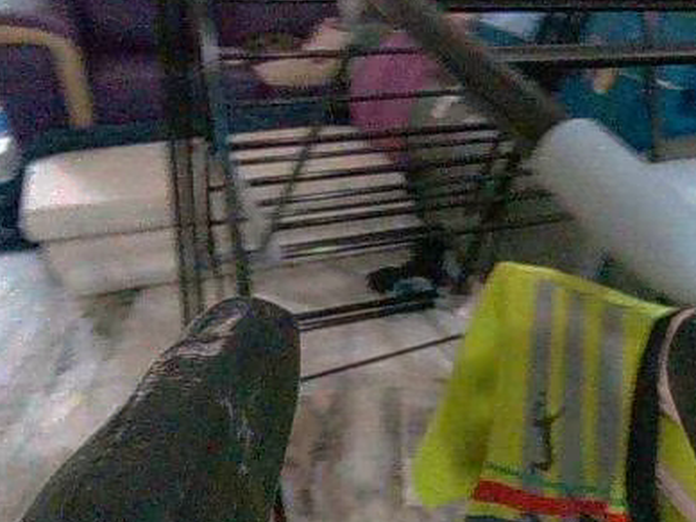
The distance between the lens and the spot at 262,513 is 88 millimetres.
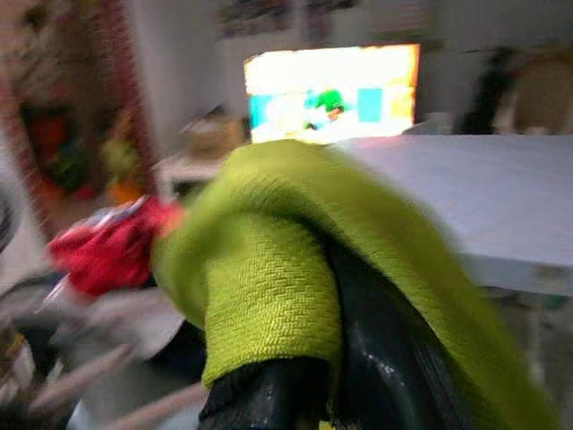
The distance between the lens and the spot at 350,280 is 69 millimetres.
